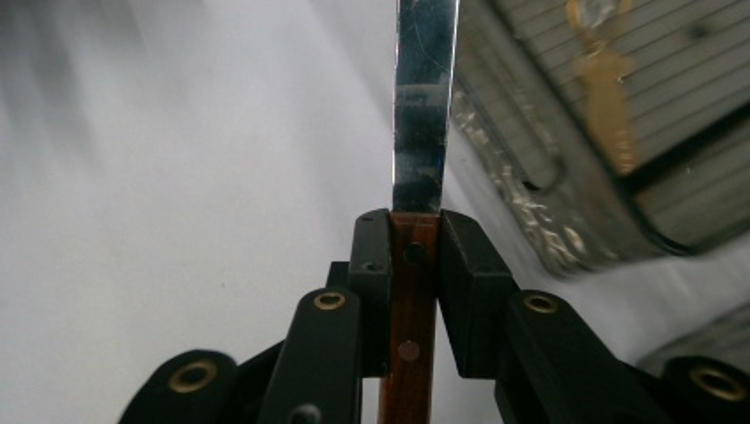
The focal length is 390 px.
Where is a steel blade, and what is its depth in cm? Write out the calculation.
Location: (425, 48)
Edges: (394, 105), (447, 107)
Size in the image = sqrt((447 - 394)**2 + (107 - 105)**2) = 53 px
Physical size ~ 1.1 cm
Depth = focal length * physical size / size in the image = 390 * 1.1 / 53 = 8.1 cm
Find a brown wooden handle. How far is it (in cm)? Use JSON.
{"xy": [414, 227], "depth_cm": 8.9}
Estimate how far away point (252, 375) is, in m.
0.061
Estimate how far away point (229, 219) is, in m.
0.182
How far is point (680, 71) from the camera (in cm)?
18.3
